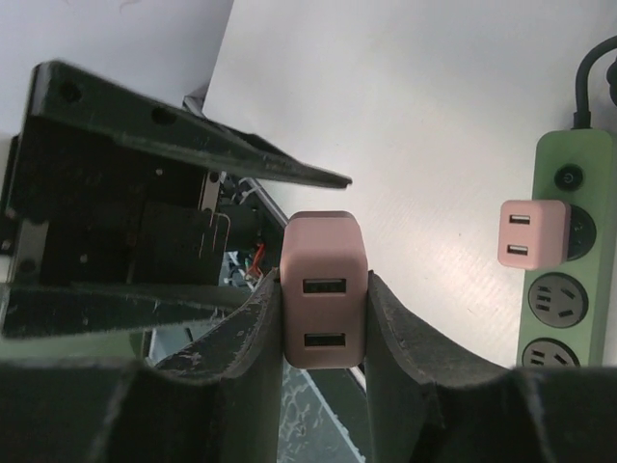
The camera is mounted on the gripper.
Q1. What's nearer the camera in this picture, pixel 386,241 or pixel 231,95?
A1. pixel 386,241

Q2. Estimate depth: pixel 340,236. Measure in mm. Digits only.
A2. 126

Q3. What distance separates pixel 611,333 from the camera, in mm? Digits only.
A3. 262

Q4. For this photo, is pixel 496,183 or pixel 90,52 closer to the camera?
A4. pixel 496,183

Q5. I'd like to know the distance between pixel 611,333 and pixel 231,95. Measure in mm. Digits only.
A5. 543

